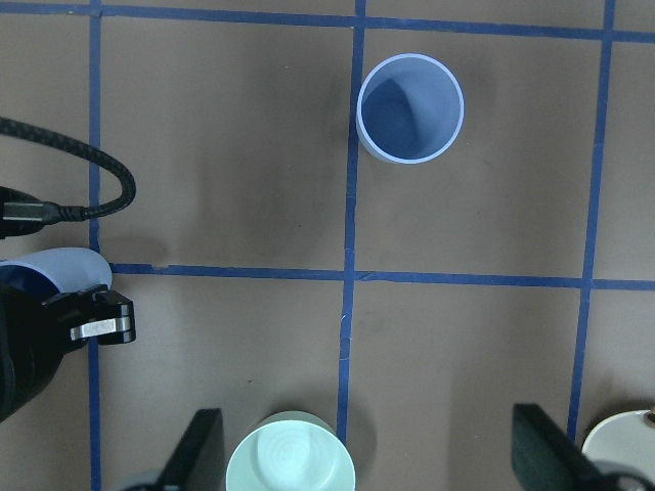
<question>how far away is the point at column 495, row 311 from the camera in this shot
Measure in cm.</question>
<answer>That's 46.9 centimeters.</answer>
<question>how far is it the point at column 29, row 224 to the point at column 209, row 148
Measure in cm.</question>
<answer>Straight line: 17.7 centimeters.</answer>
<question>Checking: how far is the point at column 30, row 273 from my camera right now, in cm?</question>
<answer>Approximately 37.0 centimeters.</answer>
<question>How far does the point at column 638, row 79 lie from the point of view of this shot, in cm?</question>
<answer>It's about 44.9 centimeters away.</answer>
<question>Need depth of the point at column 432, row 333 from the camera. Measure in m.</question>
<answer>It's roughly 0.469 meters from the lens.</answer>
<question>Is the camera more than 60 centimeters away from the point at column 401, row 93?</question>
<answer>no</answer>
